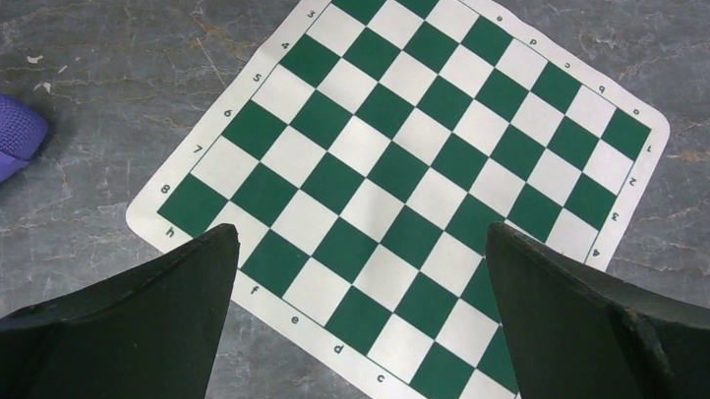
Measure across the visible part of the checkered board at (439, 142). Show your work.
True span ≈ 33.2 cm
Edges: (302, 346), (521, 22)
Span in pixels = √((521 − 302)² + (346 − 22)²) = 391 px
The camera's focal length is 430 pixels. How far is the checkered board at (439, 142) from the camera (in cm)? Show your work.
Depth = focal length × true span / span in pixels = 430 × 33.2 / 391 = 36.5 cm
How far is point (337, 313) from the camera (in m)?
0.311
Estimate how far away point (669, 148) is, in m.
0.377
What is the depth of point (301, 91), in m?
0.343
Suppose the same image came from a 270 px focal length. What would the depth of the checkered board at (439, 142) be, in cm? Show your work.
Depth = focal length × true span / span in pixels = 270 × 33.2 / 391 = 22.9 cm
